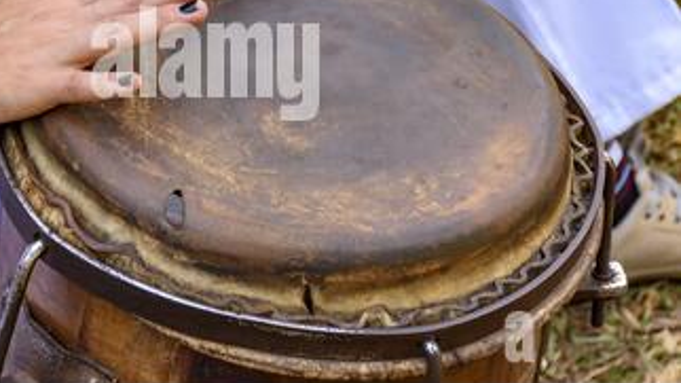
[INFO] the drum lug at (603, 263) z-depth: 1.4 m.
